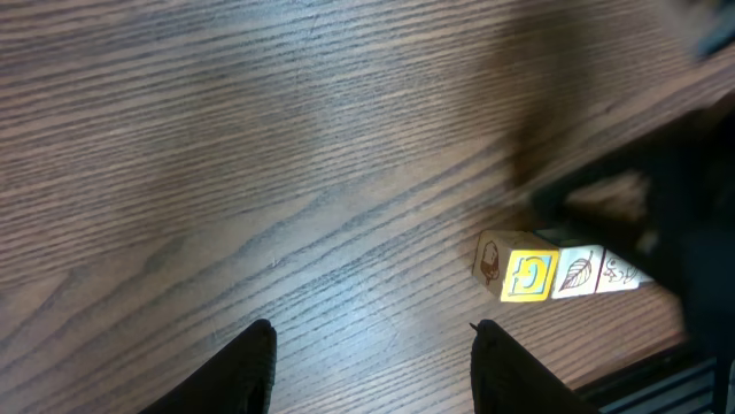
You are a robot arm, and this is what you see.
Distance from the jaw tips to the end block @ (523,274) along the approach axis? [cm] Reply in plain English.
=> The end block @ (523,274) lies ahead of the gripper tips, along the gripper axis, by 8.8 cm.
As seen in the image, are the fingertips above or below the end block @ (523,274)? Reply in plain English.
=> The fingertips appear below the end block @ (523,274) in the image.
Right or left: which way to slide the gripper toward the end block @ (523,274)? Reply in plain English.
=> To line up with the end block @ (523,274), the gripper must shift right.
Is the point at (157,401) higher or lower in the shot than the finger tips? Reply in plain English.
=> The point at (157,401) is lower in the shot.
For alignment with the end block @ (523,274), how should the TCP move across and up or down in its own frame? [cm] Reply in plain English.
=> In the tool frame, pointing the fingers straight at the end block @ (523,274) calls for a shift of 8.1 cm right and 4.4 cm down.
